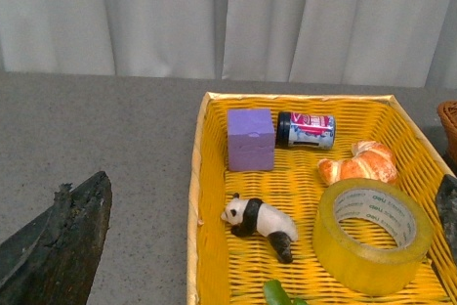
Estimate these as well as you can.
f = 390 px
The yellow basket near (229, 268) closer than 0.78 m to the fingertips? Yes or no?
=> Yes
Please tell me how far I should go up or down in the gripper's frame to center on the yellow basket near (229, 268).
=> Down 0.256 m
